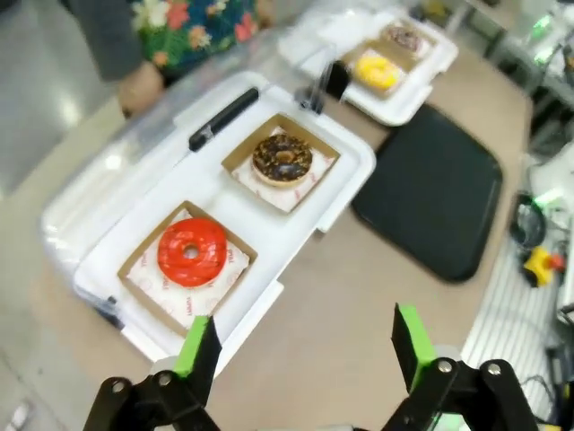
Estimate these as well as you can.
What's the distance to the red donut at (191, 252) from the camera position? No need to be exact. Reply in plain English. The distance between the lens and the red donut at (191, 252) is 42 centimetres.
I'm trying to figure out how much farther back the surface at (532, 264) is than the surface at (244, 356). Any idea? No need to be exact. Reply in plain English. Subtracting the depth of the surface at (244, 356) from that of the surface at (532, 264) gives 24 centimetres.
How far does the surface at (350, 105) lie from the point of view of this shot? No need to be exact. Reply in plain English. Looking through the camera, the surface at (350, 105) is about 60 centimetres away.
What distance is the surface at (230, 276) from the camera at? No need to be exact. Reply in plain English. From the viewpoint of this photo, the surface at (230, 276) is 43 centimetres away.
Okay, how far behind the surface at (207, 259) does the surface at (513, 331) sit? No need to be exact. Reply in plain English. Relative to the camera, the surface at (513, 331) is deeper than the surface at (207, 259) by 21 centimetres.
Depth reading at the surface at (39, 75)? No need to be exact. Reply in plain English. The surface at (39, 75) appears at a camera distance of 154 centimetres.
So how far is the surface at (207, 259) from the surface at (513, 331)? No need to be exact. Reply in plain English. Measured point to point, the surface at (207, 259) and the surface at (513, 331) are 72 centimetres apart.
